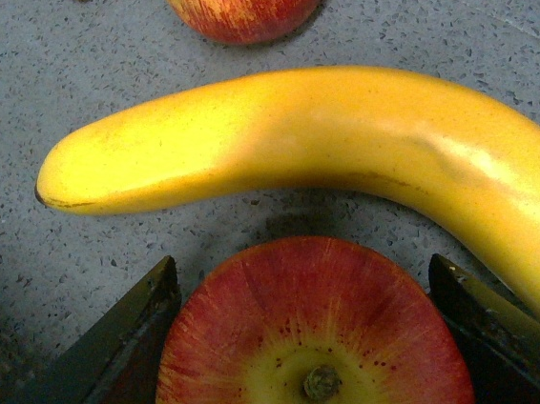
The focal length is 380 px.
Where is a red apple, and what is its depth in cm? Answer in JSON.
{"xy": [301, 313], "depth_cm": 7.2}
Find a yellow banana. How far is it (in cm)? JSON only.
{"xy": [424, 142], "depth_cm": 10.4}
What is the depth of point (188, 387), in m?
0.07
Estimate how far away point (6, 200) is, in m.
0.17
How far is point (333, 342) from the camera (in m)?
0.07
